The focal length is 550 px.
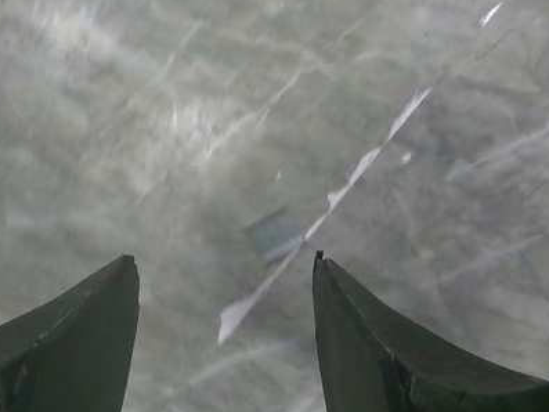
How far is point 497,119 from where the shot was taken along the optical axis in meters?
0.159

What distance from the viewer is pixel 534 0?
149mm

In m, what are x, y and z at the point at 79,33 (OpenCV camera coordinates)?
(-0.062, -0.055, 0.168)

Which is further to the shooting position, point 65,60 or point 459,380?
point 65,60

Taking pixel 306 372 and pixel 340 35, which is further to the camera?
pixel 306 372

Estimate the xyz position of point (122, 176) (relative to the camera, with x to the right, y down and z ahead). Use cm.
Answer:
(-5.1, -1.0, 18.0)

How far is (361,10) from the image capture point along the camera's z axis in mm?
156

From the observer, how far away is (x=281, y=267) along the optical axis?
0.181 meters

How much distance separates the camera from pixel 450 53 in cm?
15.6

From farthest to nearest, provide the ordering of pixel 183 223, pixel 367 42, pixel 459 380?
1. pixel 183 223
2. pixel 367 42
3. pixel 459 380

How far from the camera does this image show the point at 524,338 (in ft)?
0.578

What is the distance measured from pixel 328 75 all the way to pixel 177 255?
78 mm

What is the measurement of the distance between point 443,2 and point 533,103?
0.125 ft

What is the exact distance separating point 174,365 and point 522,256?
12.3 cm

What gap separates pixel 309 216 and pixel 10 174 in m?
0.105

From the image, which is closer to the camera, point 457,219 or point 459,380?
point 459,380

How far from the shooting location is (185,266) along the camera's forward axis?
18.6 centimetres

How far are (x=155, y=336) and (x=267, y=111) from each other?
3.60 inches

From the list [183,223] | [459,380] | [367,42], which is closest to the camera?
[459,380]

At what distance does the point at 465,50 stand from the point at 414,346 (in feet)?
0.327

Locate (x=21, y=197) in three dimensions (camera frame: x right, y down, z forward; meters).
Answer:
(-0.090, -0.003, 0.187)

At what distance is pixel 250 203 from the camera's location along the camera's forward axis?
6.94 inches

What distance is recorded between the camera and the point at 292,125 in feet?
0.549
